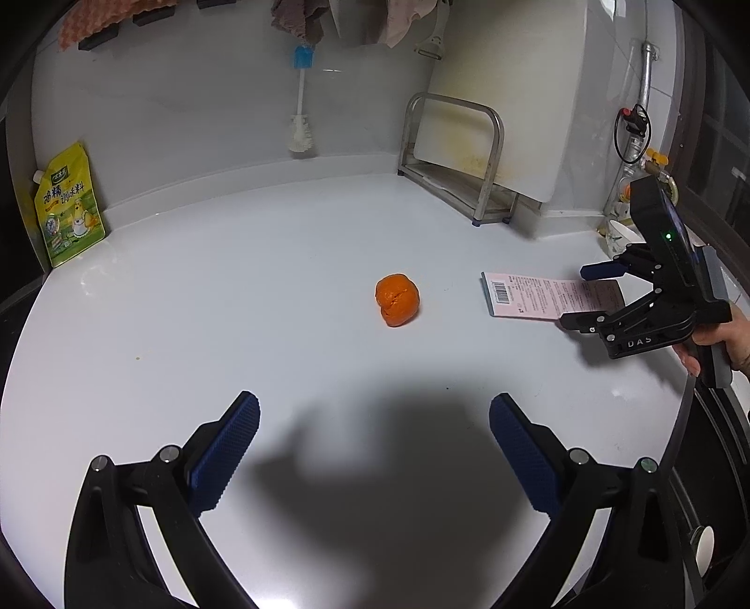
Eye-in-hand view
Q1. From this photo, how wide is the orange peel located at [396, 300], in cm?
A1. About 3.3 centimetres.

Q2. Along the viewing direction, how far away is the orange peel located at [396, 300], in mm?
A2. About 206 millimetres.

